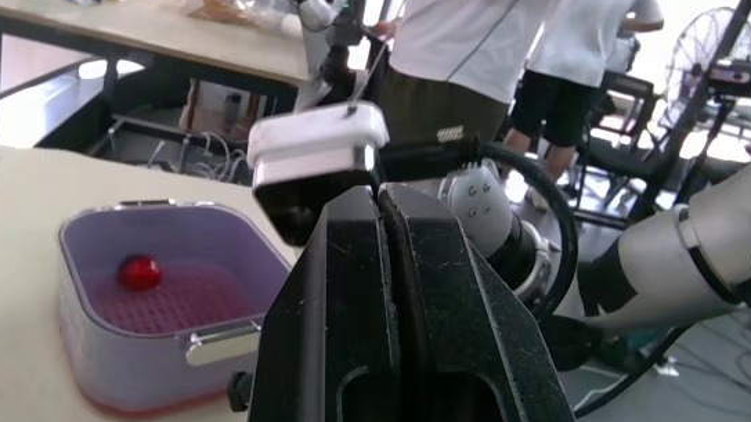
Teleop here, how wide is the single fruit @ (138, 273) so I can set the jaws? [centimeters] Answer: 3.1 centimeters
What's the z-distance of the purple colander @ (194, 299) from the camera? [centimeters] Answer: 41.5 centimeters
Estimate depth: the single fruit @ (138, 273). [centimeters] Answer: 41.1 centimeters
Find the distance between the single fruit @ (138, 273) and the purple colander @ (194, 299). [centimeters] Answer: 4.6 centimeters
